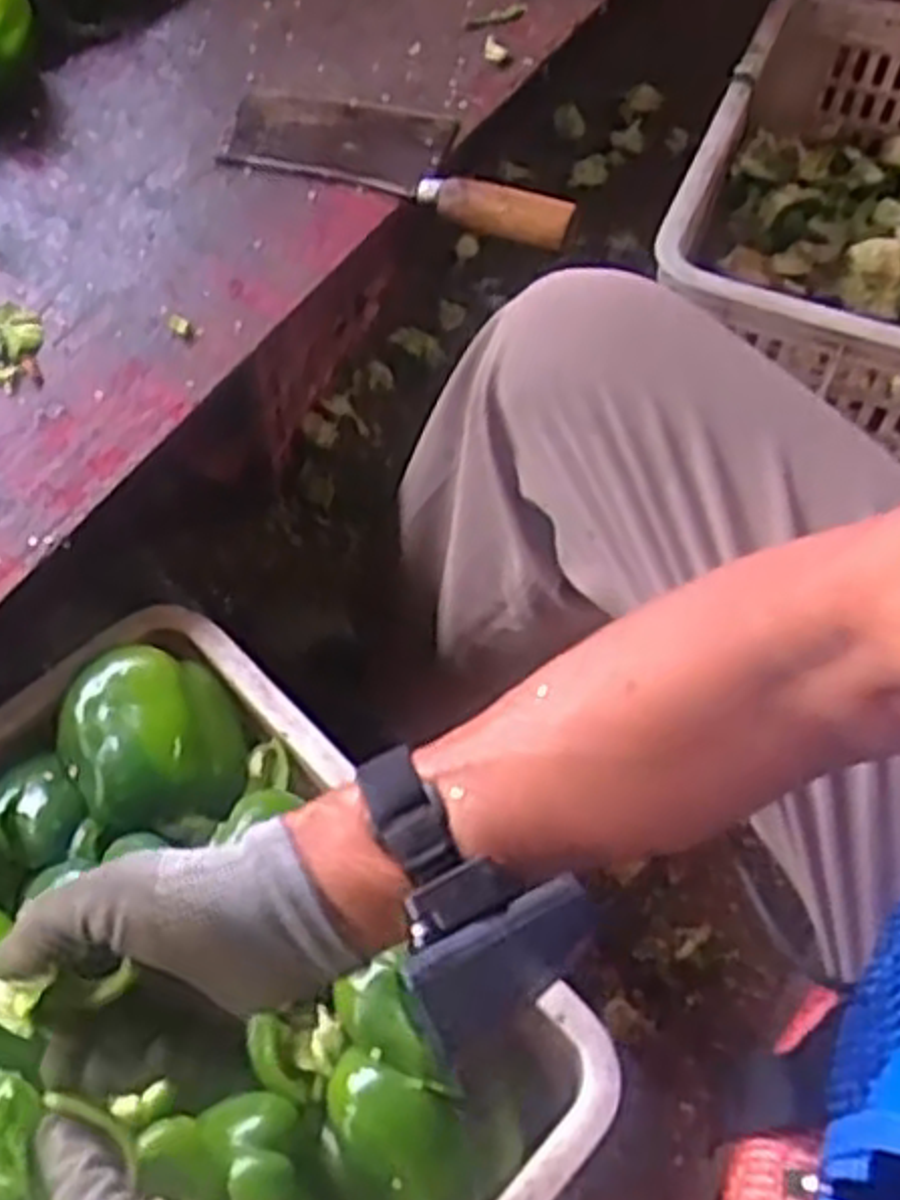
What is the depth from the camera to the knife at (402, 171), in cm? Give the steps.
Opposite edges: (234, 114), (577, 210)
True size across the line of sight ≈ 24.5 cm
Apparent size = √((577 - 234)² + (210 - 114)²) = 356 px
Focal length ≈ 1190 px
Depth = focal length × true size / apparent size = 1190 × 24.5 / 356 = 81.9 cm
